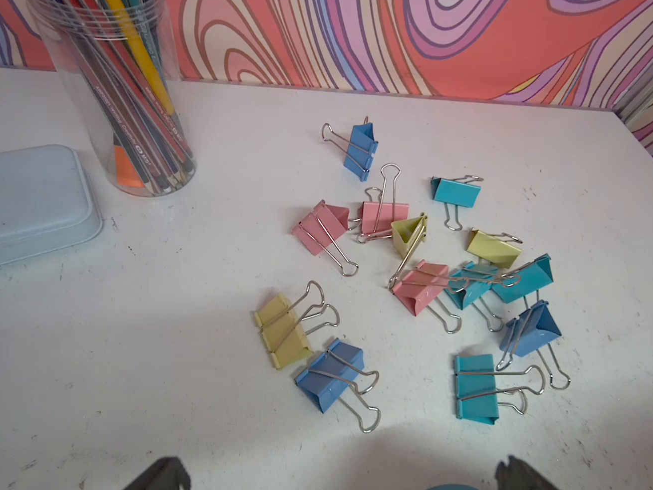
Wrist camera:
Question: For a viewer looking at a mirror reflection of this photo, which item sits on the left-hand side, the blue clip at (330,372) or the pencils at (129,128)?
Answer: the blue clip

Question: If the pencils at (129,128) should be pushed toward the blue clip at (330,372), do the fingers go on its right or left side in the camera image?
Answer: left

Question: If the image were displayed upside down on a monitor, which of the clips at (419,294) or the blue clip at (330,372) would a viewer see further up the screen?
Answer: the blue clip

